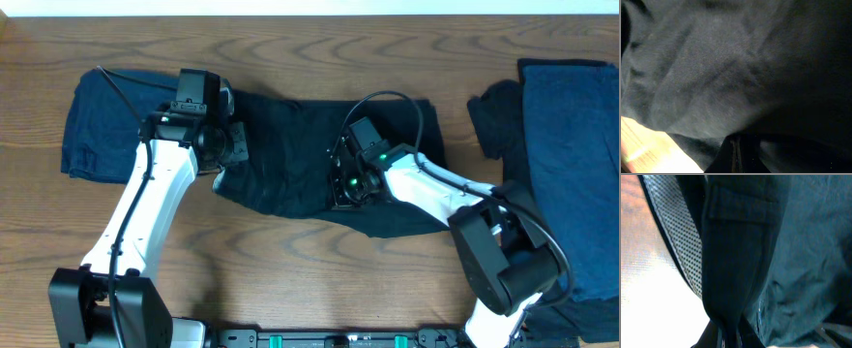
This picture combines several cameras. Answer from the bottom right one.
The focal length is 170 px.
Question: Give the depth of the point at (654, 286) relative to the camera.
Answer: 201 millimeters.

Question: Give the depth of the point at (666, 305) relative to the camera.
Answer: 209 millimeters.

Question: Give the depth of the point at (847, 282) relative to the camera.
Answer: 274 millimeters.

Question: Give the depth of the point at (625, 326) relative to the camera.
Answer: 200 millimeters.

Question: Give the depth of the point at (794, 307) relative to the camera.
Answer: 257 millimeters.

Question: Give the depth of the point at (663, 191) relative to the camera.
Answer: 172 millimeters.

